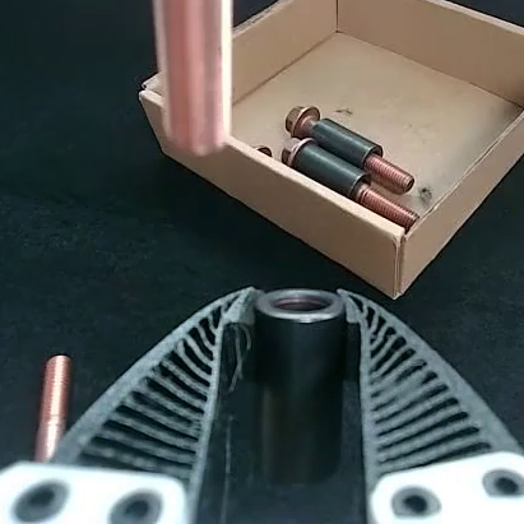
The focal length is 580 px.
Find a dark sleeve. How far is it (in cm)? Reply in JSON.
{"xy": [297, 402], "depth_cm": 11.7}
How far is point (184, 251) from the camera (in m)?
0.281
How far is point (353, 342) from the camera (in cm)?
12.1
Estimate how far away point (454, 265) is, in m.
0.263
